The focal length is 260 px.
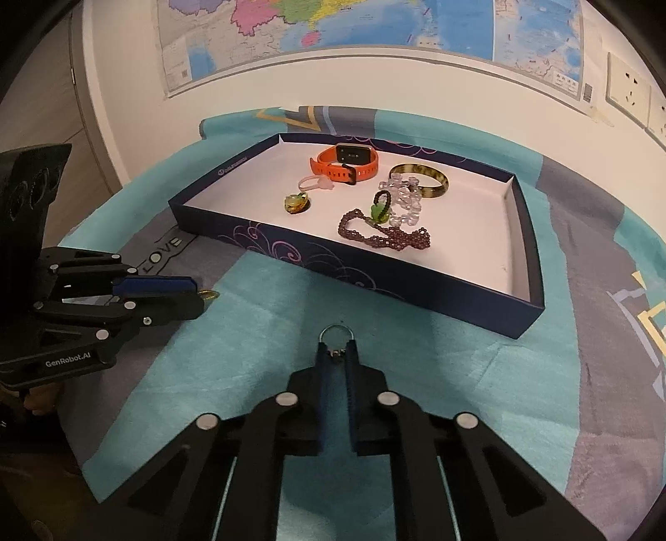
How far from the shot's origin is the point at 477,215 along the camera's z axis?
0.198 metres

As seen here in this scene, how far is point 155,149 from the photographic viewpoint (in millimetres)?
658

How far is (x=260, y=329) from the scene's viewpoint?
0.141 meters

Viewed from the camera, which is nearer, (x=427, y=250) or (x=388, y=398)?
(x=388, y=398)

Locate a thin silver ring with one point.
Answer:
(336,333)

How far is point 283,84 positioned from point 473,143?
0.339 metres

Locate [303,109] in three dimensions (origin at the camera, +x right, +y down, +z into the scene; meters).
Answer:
(-0.053, -0.307, 0.357)

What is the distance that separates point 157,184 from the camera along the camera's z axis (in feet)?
1.024

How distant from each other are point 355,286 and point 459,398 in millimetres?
88

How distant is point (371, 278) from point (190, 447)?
120mm

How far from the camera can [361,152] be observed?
25.2 cm

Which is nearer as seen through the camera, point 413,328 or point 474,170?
point 413,328

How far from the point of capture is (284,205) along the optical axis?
20.5 centimetres

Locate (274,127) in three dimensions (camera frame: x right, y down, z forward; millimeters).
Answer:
(-112, -303, 402)

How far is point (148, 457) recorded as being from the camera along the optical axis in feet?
0.287

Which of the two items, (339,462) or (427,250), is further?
(427,250)

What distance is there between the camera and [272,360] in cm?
12.8

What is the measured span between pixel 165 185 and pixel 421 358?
400 mm
